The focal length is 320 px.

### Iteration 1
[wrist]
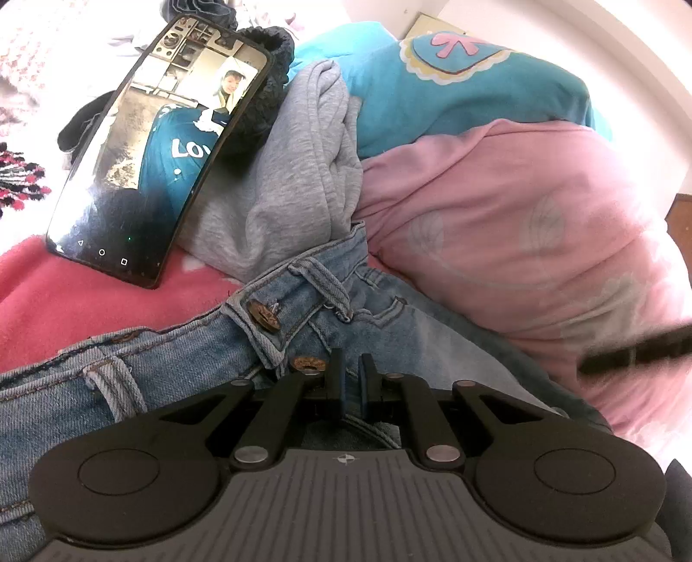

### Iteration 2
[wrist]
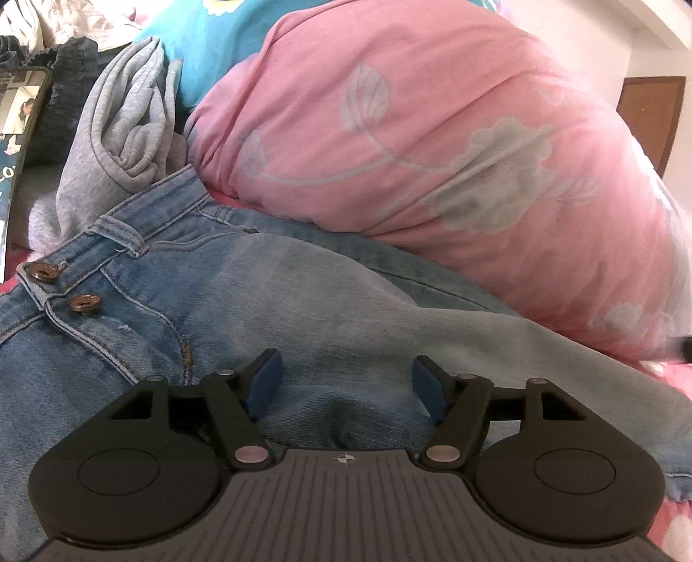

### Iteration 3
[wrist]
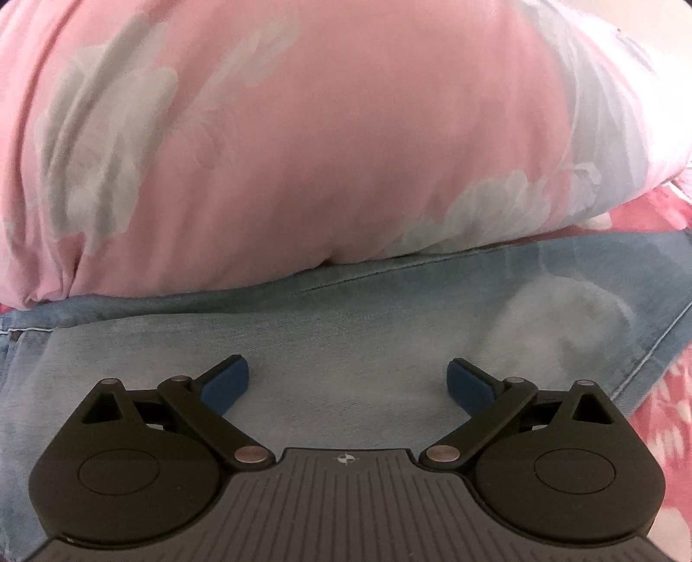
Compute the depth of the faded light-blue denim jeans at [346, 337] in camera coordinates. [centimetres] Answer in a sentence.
The depth is 16.0 cm.
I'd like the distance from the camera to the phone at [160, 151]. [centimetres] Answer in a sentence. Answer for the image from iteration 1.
That's 14.1 cm.
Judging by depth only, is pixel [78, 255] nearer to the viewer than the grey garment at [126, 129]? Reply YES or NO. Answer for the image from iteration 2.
YES
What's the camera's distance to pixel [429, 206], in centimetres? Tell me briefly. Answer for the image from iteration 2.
Maybe 21.6 cm.
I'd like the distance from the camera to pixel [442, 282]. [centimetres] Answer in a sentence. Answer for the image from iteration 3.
I'd say 19.2 cm.
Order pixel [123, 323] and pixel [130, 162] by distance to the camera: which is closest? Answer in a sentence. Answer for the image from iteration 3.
That would be pixel [130, 162].
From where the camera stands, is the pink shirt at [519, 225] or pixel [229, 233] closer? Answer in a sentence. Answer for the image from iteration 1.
That's pixel [229, 233].
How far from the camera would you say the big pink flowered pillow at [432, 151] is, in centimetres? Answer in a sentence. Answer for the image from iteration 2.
The camera is 20.1 cm from the big pink flowered pillow at [432, 151].
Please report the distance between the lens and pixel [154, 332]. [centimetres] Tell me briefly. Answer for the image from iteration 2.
Maybe 13.0 cm.
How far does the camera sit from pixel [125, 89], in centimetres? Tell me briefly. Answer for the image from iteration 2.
Around 18.8 cm.
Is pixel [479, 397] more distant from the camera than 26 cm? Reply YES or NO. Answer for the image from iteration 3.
NO
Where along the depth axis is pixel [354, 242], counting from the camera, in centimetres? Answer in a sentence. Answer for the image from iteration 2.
Its depth is about 24.3 cm.
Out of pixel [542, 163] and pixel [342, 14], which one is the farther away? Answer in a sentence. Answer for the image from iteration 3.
The more distant is pixel [542, 163].
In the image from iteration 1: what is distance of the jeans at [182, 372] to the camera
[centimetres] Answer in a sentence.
Its depth is about 10.3 cm.
